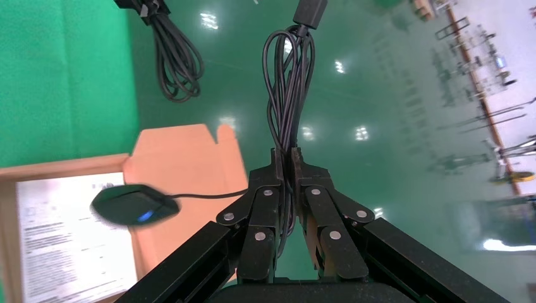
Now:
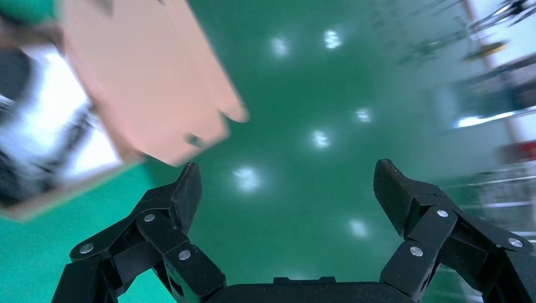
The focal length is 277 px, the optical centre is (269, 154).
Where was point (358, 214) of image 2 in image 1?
out of view
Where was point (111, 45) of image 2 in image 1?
[165, 177]
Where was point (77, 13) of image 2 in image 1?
[147, 148]
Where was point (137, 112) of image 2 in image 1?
[169, 242]
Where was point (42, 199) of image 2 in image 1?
out of view
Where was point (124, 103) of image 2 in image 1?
[161, 233]
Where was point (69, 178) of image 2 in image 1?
[87, 297]
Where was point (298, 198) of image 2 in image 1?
out of view
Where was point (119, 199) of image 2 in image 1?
out of view
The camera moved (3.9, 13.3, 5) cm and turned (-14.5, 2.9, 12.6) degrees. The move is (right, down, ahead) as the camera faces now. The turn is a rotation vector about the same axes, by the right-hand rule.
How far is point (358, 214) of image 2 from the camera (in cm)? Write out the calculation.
Same point in image 1: out of view, so can't triangulate
Depth: about 82.0 cm
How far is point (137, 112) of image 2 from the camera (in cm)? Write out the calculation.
Same point in image 1: (169, 242)
Lens distortion: small
Without the rotation = (169, 242) rotated by (14.5, -2.9, -12.6) degrees = (172, 191)
Parallax in y = 191 - 112 = 79 px
Pixels from centre = 191 - 154 = 37 px
Depth = (focal length * move down - pixels from centre * move ahead) / parallax = (277 * 13.3 - 37 * 5) / 79 = (3684.1 - 185) / 79 = 3499.1 / 79 = 44.3 cm
